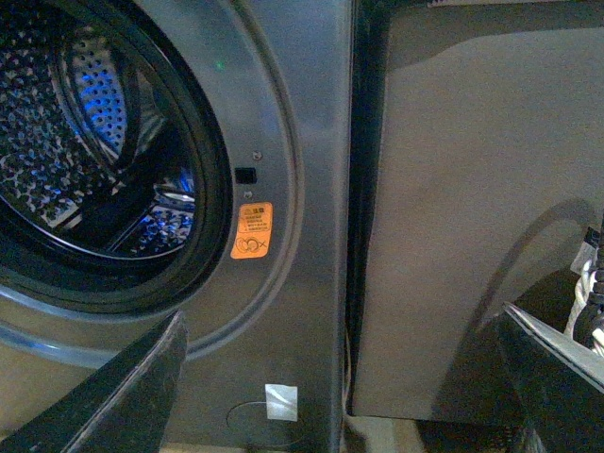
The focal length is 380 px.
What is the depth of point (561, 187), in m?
0.32
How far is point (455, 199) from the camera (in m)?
0.34
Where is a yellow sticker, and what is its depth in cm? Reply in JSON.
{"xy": [252, 230], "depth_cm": 35.2}
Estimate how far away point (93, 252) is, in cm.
54.0
